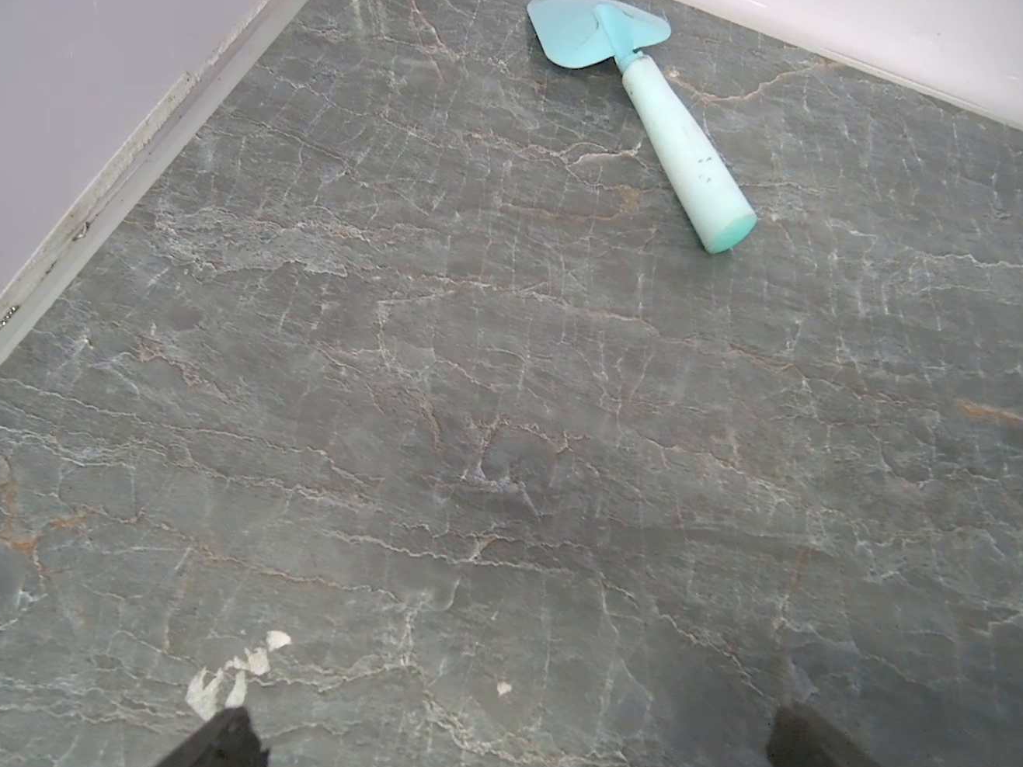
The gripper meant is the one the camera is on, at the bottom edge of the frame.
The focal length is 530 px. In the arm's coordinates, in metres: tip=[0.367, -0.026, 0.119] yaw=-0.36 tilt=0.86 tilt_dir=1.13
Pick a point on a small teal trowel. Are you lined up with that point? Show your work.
Small teal trowel: pixel (587, 27)
Going straight down, the gripper lands at: (477, 703)
Error right in the picture: about 0.054 m
Error up in the picture: about 0.313 m
Picture right, in the arm's axes = (cos(yaw), sin(yaw)) = (cos(-0.36), sin(-0.36)) = (0.936, -0.352)
Picture up, in the arm's axes = (-sin(yaw), cos(yaw)) = (0.352, 0.936)
Move = error right * picture right + error up * picture up = 0.054 * (0.936, -0.352) + 0.313 * (0.352, 0.936) = (0.161, 0.274) m
Target = tip + move = (0.367, -0.026) + (0.161, 0.274) = (0.528, 0.248) m
Distance to move = sqrt(0.161^2 + 0.274^2) = 0.318 m
Lined up (within 0.02 m)? 0.318 >= 0.02, so no
